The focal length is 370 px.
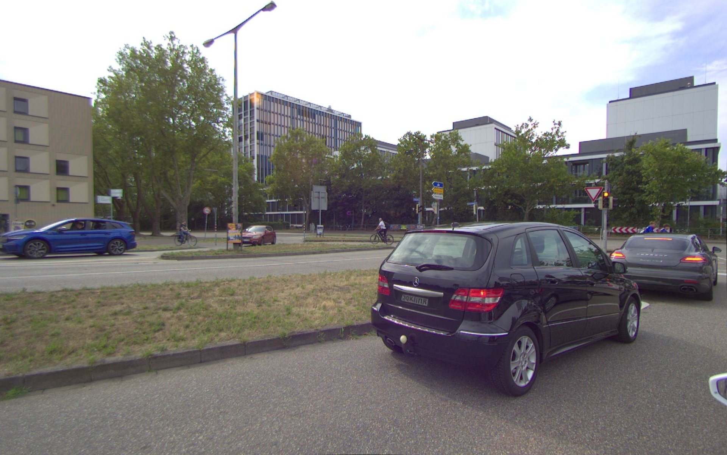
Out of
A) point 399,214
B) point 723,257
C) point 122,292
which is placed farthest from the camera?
point 399,214

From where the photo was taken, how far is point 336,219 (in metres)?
64.4

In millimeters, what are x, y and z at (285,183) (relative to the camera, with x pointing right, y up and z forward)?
(-14053, 7792, 65024)

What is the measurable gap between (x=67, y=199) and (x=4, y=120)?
8518mm

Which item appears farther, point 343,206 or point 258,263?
point 343,206

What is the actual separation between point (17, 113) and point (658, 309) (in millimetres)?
51205

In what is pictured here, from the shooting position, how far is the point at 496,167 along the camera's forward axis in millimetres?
46042

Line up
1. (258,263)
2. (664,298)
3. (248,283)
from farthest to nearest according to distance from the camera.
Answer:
(258,263) → (664,298) → (248,283)

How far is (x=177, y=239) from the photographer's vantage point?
26630mm

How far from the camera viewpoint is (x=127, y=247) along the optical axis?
17.2 metres

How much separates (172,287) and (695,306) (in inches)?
384

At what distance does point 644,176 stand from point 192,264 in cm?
4028

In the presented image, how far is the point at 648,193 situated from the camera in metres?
36.0

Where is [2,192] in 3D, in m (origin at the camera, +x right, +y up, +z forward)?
(-35.13, 3.54, 36.00)

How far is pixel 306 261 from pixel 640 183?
3759 centimetres

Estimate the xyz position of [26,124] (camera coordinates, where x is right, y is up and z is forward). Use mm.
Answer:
(-33939, 10149, 37241)

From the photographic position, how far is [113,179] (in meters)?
57.3

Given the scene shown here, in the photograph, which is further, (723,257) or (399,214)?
(399,214)

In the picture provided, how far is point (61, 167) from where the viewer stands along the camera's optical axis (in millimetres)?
41785

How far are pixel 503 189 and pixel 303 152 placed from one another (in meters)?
36.1

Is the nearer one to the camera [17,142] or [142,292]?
[142,292]

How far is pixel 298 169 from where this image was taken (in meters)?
60.5

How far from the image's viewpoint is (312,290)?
7024 mm
